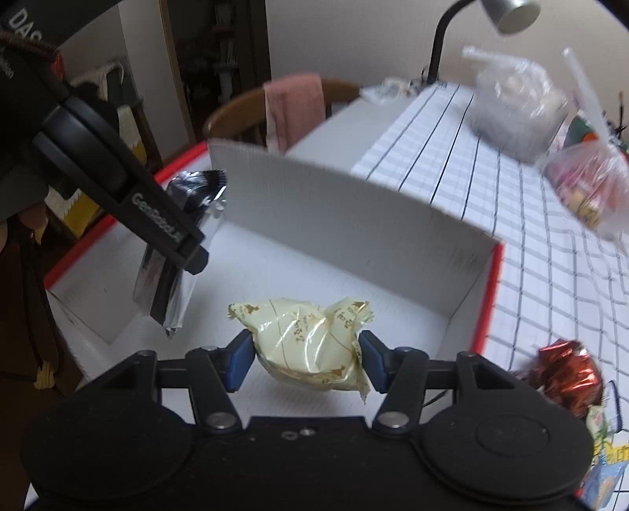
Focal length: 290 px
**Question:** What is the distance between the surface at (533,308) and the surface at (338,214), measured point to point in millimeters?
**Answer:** 241 mm

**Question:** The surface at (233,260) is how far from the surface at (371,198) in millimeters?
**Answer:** 161 mm

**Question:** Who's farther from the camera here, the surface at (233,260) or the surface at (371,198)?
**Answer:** the surface at (233,260)

